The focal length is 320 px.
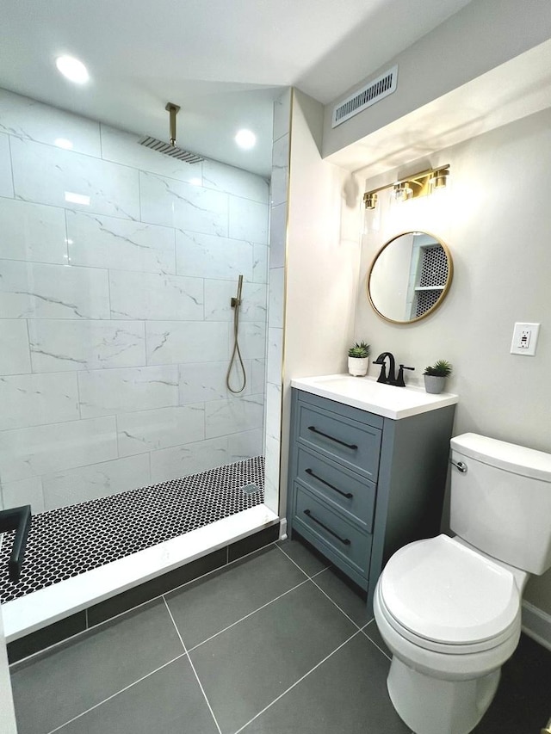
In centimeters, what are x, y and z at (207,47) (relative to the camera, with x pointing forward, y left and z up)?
(137, 29, 136)

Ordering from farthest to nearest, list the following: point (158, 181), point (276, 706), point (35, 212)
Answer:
point (158, 181) → point (35, 212) → point (276, 706)

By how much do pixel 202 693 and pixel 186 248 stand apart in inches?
94.0

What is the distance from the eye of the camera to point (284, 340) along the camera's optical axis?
1.78 meters

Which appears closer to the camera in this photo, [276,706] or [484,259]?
[276,706]

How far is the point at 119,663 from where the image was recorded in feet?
4.11

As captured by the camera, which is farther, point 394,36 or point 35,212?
point 35,212

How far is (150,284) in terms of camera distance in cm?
224

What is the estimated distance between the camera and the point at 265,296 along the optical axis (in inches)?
109

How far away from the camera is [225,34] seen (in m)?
1.31

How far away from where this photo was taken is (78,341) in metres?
2.04

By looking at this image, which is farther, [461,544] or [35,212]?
[35,212]

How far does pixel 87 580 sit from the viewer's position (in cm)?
145

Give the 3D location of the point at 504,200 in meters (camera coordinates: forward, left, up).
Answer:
(1.43, -1.01, 0.74)

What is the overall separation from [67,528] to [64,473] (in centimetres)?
35

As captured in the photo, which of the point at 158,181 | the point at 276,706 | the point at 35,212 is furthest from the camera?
the point at 158,181

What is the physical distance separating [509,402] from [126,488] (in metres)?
2.40

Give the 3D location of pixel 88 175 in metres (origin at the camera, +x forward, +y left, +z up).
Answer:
(1.96, 1.14, 1.16)

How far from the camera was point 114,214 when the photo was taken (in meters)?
2.06

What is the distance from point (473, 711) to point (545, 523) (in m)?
0.67

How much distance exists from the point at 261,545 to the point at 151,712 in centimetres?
85

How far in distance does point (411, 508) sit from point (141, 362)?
189 cm

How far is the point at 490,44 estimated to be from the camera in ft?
3.68
